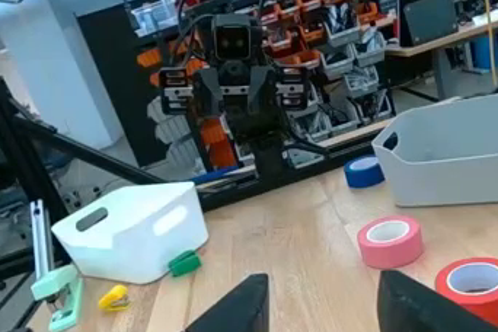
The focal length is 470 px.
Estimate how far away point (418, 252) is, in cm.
45.1
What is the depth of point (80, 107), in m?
4.69
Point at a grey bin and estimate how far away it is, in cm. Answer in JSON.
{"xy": [492, 156], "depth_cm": 46.7}
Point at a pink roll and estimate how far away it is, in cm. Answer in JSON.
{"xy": [392, 235], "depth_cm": 47.8}
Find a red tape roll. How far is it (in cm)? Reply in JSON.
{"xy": [479, 281], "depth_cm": 35.5}
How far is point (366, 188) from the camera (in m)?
0.65
